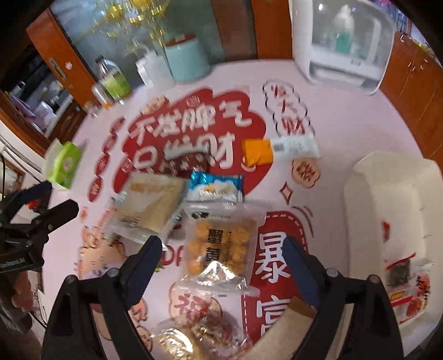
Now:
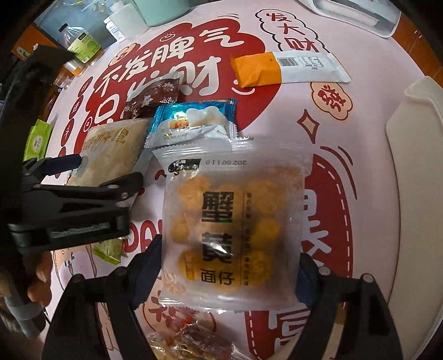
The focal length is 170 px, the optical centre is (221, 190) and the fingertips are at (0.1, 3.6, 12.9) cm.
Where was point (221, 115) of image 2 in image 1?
[234, 187]
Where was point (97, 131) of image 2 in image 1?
[145, 179]
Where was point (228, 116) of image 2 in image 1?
[238, 187]
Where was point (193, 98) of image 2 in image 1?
[216, 170]
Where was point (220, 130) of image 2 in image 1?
[233, 196]
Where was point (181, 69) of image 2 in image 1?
[207, 141]
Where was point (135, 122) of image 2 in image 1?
[177, 180]
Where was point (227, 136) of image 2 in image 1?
[236, 200]
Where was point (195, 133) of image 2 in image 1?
[219, 197]
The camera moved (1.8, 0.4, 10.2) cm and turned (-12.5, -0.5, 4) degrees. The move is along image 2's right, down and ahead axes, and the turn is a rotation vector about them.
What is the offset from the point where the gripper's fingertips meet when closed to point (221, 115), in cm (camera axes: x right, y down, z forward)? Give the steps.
Same point in image 1: (234, 187)
Lens distortion: too large to triangulate
Depth by eye ≈ 12.4 cm
Right of the camera ≈ 0.0 cm
Down from the camera ≈ -5.9 cm
Offset = (right, down, depth) − fingertips = (0.0, -5.9, 12.4) − (0.1, 3.6, 12.9) = (-0.1, -9.5, -0.5) cm
Between the fingers? no
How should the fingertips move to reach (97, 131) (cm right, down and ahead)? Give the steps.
Same point in image 1: (145, 179)
Lens distortion: too large to triangulate
Depth by eye ≈ 14.9 cm
Right of the camera ≈ -14.5 cm
Down from the camera ≈ -6.8 cm
Offset = (right, down, depth) − fingertips = (-14.5, -6.8, 14.9) − (0.1, 3.6, 12.9) = (-14.6, -10.4, 2.0) cm
Between the fingers? no
